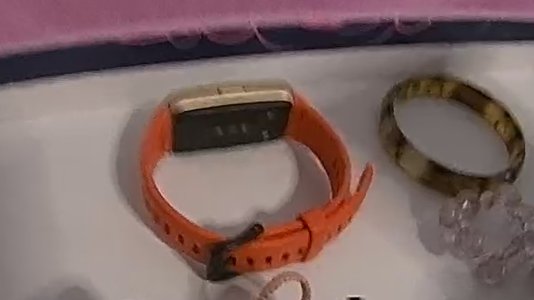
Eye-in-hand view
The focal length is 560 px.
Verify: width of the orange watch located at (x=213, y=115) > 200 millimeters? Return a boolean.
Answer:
false
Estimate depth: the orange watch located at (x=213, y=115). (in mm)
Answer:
~180 millimeters
